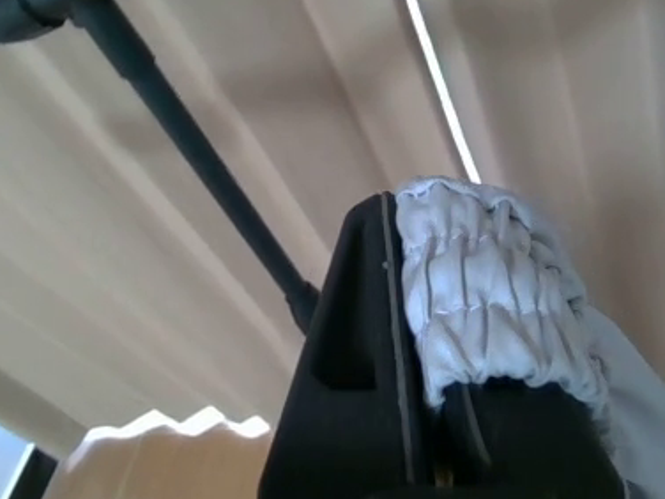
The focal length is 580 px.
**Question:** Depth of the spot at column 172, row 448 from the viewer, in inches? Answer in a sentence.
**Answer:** Looking through the camera, the spot at column 172, row 448 is about 59.7 in away.

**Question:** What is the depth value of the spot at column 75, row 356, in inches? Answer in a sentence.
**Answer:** Measured from the camera, the spot at column 75, row 356 is 49.9 in away.

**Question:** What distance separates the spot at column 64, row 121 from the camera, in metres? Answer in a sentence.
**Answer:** The distance from the camera to the spot at column 64, row 121 is 0.754 m.

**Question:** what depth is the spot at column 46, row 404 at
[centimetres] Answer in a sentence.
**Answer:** The spot at column 46, row 404 is at a depth of 152.8 cm.

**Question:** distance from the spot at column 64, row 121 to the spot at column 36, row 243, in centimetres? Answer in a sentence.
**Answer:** The spot at column 64, row 121 and the spot at column 36, row 243 are 29.2 cm apart.

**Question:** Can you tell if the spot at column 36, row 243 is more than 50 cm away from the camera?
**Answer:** Yes.

